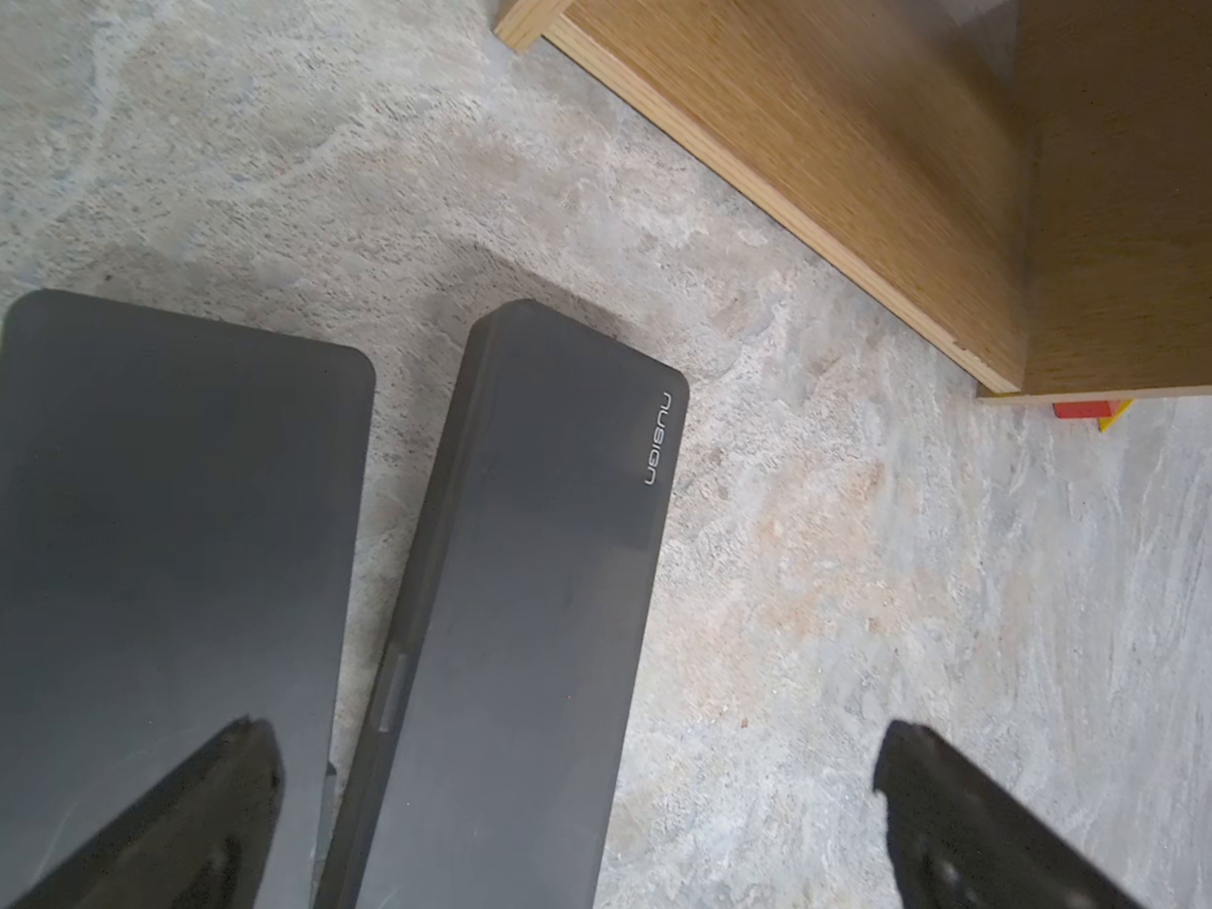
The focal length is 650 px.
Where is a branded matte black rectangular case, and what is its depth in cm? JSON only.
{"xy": [467, 840], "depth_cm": 16.1}
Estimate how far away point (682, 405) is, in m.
0.201
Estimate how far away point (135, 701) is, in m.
0.124
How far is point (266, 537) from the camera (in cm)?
13.7
